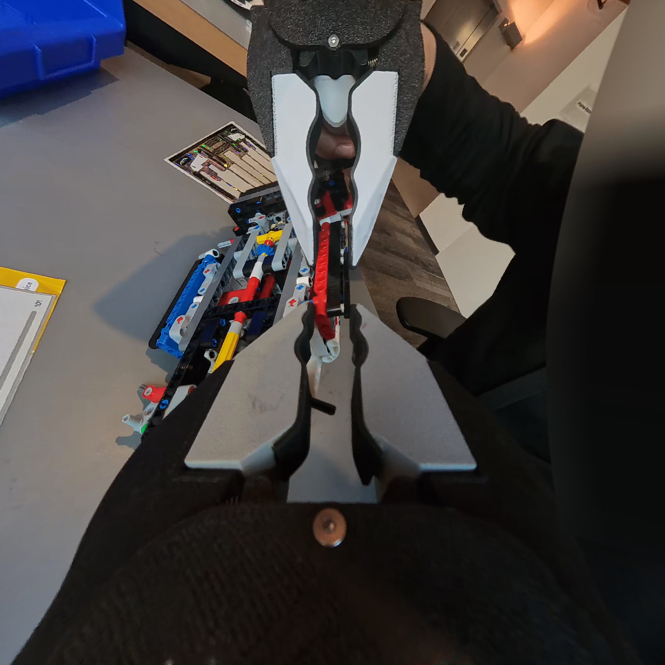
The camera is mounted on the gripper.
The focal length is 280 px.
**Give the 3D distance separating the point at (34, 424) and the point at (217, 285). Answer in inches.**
4.8 inches

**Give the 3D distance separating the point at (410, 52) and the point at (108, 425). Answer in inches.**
10.2 inches

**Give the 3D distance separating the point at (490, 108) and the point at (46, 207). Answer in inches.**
16.0 inches

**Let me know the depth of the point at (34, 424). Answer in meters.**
0.143 meters

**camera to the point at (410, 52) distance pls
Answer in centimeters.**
14.4 centimeters

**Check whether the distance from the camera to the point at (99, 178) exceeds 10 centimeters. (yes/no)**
Yes

